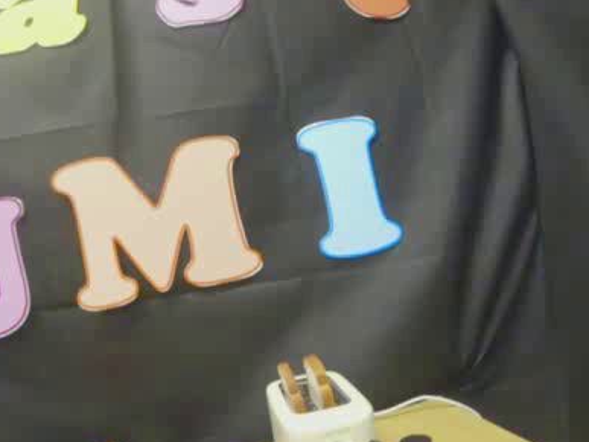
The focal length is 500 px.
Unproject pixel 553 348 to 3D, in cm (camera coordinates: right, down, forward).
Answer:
(64.4, 33.7, 103.3)

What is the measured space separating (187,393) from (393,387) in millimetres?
421

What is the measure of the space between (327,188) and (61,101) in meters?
0.571

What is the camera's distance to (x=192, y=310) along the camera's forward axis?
2.912ft

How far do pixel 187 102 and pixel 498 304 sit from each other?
82.4cm

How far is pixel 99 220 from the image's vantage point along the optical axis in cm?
85.5

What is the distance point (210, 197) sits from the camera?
91.5cm

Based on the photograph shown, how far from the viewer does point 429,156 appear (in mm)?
1030

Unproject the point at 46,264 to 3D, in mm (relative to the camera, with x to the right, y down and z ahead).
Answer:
(-467, 87, 826)

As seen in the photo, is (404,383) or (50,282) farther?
(404,383)

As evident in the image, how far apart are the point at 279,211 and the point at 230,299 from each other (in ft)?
0.714

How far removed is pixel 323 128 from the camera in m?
0.995

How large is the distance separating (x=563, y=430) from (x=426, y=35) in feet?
3.874

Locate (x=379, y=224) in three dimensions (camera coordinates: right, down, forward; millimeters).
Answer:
(176, 8, 985)

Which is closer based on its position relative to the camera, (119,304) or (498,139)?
(119,304)

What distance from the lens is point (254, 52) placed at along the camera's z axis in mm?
982

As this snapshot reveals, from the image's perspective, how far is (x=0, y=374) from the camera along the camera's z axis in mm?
783

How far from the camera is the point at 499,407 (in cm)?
99.1

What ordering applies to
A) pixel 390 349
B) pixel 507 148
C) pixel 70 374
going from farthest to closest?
pixel 507 148 → pixel 390 349 → pixel 70 374

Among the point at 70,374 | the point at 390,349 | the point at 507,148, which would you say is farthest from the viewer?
the point at 507,148

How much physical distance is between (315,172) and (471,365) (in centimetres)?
58.5

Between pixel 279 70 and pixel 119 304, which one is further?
pixel 279 70

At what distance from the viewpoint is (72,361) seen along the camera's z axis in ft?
2.713
